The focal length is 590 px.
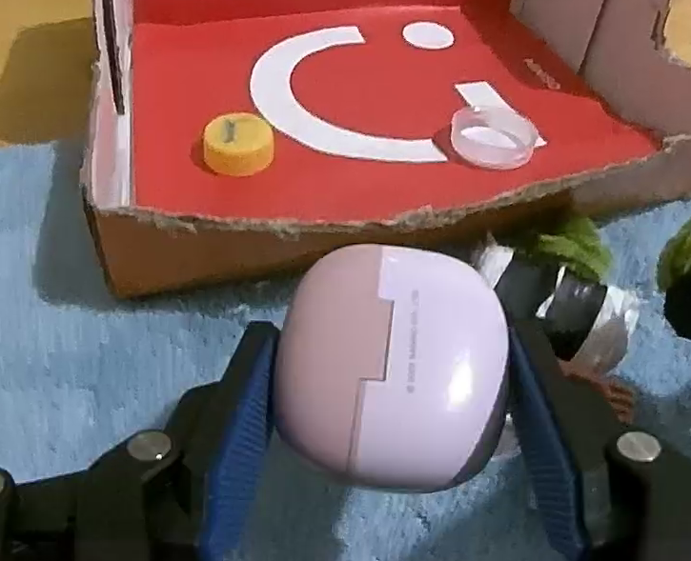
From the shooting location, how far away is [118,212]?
0.163m

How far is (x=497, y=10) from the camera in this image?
364 mm

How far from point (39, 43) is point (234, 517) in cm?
33.9

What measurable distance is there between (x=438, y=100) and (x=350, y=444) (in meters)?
0.233

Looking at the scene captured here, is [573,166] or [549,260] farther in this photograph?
[573,166]

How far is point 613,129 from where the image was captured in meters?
0.280

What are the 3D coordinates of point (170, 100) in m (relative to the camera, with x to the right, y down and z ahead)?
(-0.088, -0.086, 0.269)

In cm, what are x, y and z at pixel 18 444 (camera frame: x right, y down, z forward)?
(-10.2, 5.4, 15.8)

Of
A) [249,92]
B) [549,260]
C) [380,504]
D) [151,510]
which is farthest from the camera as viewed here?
[249,92]

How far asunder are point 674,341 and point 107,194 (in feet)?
0.715

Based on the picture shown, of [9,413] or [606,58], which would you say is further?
[606,58]

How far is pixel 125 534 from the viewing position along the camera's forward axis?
2.65 inches

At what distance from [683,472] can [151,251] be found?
0.156 meters

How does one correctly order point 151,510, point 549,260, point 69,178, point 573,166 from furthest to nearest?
1. point 573,166
2. point 69,178
3. point 549,260
4. point 151,510

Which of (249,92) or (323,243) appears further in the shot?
(249,92)

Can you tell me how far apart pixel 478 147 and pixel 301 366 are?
18.3cm

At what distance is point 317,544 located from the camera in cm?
15.3

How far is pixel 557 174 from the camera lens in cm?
25.2

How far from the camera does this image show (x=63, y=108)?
0.270 m

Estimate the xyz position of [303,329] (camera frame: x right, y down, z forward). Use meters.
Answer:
(-0.008, 0.009, 0.111)

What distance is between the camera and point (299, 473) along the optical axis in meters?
0.166

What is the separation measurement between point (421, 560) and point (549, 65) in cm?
29.1

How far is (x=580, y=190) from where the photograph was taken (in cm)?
19.5
